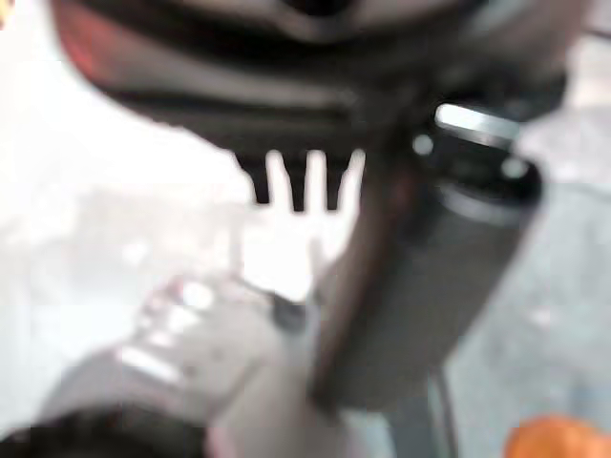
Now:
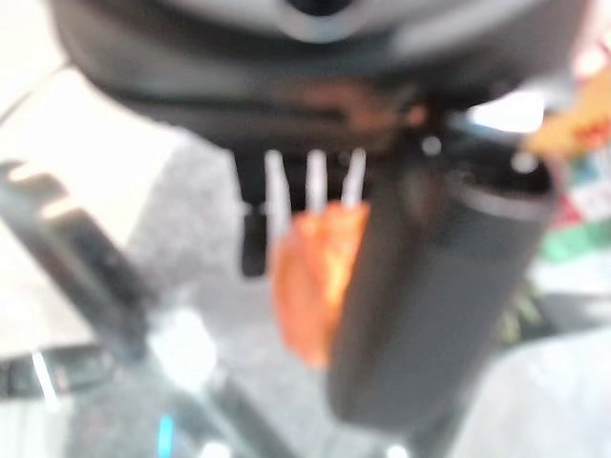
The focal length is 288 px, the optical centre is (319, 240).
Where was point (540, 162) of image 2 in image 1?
on the gripper
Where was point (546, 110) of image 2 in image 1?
on the gripper
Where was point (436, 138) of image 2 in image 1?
on the gripper
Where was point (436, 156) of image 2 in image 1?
on the gripper
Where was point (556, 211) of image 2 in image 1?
on the gripper
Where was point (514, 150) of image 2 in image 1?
on the gripper
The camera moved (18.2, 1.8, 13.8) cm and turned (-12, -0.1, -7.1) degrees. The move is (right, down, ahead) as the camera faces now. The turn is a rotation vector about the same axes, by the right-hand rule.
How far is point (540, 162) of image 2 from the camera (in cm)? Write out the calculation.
In image 1: it moves with the camera, so can't triangulate
Estimated depth ≈ 5.2 cm
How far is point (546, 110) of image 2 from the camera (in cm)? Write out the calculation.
In image 1: it moves with the camera, so can't triangulate
Estimated depth ≈ 5.3 cm
